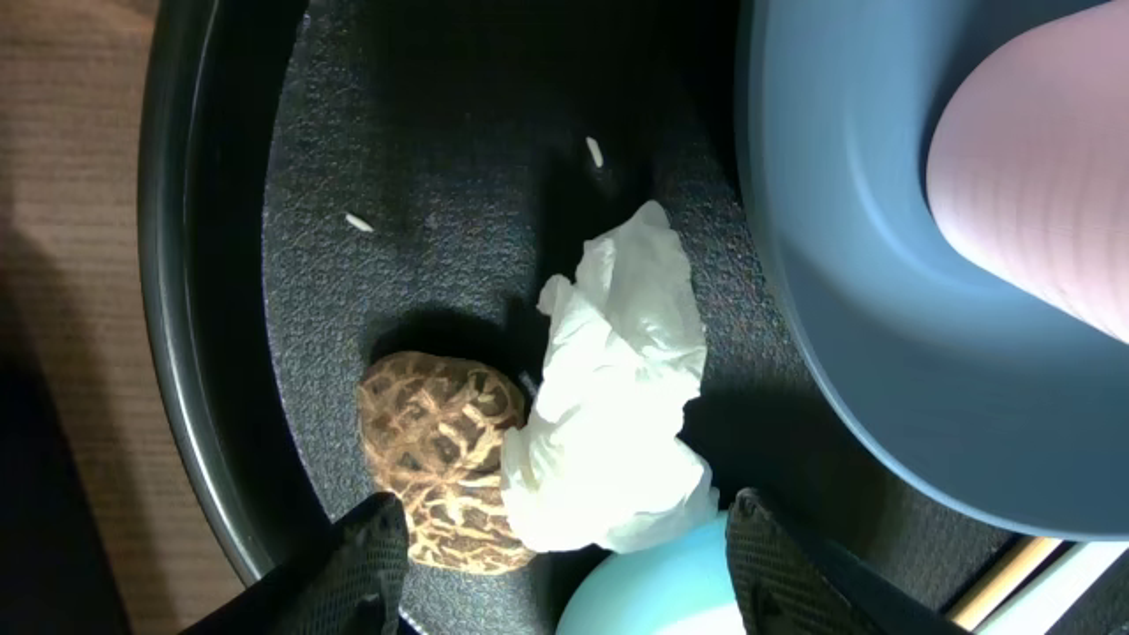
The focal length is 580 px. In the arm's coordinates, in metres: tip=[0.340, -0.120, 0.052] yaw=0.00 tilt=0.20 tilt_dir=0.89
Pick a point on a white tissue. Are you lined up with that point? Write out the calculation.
White tissue: pixel (605, 482)
Where the gripper would land: (551, 459)
Offset right in the picture ≈ 0.011 m
Offset up in the picture ≈ -0.007 m
Picture right, in the arm's axes = (cos(yaw), sin(yaw)) = (cos(0.00), sin(0.00)) = (1.000, 0.000)
Picture up, in the arm's axes = (-sin(yaw), cos(yaw)) = (0.000, 1.000)
Move = offset right × picture right + offset up × picture up = 0.011 × (1.000, 0.000) + (-0.007) × (0.000, 1.000) = (0.011, -0.007) m
Goal = tip + move = (0.340, -0.120) + (0.011, -0.007) = (0.351, -0.127) m
Length of the move = √(0.011² + (-0.007)²) = 0.013 m
Lined up (within 0.02 m)? 0.013 < 0.02, so yes
